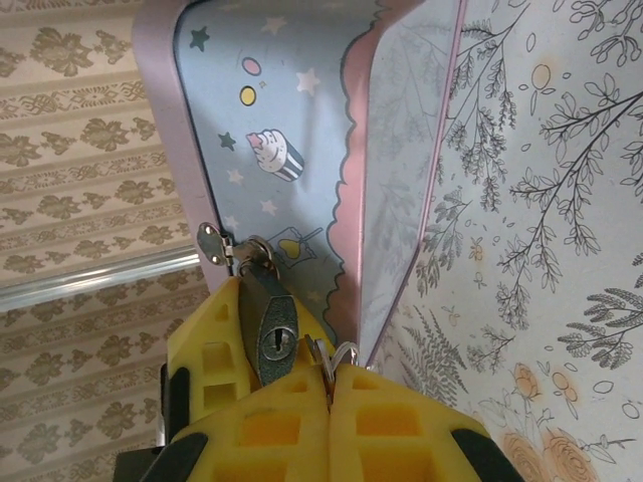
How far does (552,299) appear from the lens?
0.169 meters

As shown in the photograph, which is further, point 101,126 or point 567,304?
point 101,126

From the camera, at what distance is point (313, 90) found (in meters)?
0.097

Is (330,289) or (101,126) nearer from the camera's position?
(330,289)

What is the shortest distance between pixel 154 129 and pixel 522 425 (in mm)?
660

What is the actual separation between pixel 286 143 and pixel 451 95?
0.425 feet

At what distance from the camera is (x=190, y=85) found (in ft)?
0.370

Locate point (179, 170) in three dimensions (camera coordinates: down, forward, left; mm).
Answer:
(-25, 141, 52)

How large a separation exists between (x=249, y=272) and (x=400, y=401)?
7.5 centimetres

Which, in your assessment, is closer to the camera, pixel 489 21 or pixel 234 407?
pixel 234 407

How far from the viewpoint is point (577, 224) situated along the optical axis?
0.483 feet

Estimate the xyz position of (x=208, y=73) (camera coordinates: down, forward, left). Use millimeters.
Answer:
(-46, 108, 32)

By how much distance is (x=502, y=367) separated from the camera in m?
0.216

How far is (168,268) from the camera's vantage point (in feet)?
3.008

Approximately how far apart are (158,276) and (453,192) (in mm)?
843

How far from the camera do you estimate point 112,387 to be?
77.8 cm

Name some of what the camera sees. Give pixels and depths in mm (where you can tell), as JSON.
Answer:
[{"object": "padlock", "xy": [270, 325], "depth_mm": 117}, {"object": "tilted tin", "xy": [291, 150], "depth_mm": 112}, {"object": "key", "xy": [338, 354]}]

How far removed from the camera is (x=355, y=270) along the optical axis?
12.4 centimetres
